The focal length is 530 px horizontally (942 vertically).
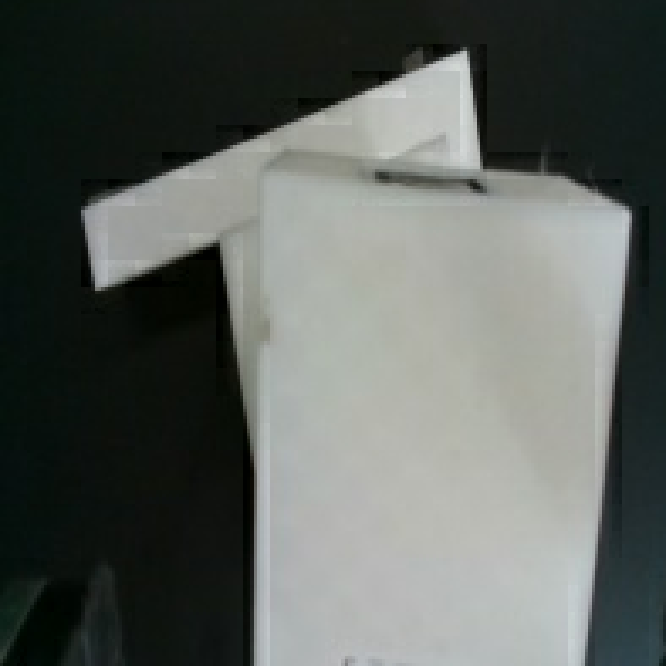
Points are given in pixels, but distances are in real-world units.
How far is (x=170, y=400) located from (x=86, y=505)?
5.0cm

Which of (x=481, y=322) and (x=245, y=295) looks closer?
(x=481, y=322)

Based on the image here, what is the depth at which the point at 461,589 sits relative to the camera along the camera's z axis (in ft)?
0.29

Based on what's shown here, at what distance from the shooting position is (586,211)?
0.262ft

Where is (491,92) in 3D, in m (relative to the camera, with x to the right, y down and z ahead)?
(0.078, -0.066, 0.259)

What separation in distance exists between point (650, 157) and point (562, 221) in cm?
22.4

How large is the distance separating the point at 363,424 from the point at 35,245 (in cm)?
23.0

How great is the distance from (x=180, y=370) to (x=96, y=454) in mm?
47

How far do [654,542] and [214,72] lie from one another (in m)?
0.26

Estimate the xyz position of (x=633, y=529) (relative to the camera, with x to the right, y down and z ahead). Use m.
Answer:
(0.157, 0.058, 0.273)

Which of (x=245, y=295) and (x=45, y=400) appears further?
(x=45, y=400)

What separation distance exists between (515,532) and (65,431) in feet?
0.79

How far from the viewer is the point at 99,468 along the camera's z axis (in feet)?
0.88

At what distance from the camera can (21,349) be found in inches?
10.36

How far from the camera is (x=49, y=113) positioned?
0.26 meters

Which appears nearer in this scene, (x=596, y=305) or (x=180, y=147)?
(x=596, y=305)

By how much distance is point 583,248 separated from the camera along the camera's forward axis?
80 millimetres

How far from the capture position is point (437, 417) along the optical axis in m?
0.09

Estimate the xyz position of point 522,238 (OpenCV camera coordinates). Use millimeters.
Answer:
(29, -8, 80)

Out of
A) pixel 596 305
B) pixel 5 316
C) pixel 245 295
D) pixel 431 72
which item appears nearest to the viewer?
pixel 596 305

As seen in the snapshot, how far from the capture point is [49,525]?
0.881 ft

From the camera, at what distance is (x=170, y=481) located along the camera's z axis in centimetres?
26.8

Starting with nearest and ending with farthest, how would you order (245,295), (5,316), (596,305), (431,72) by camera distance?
(596,305) → (245,295) → (431,72) → (5,316)
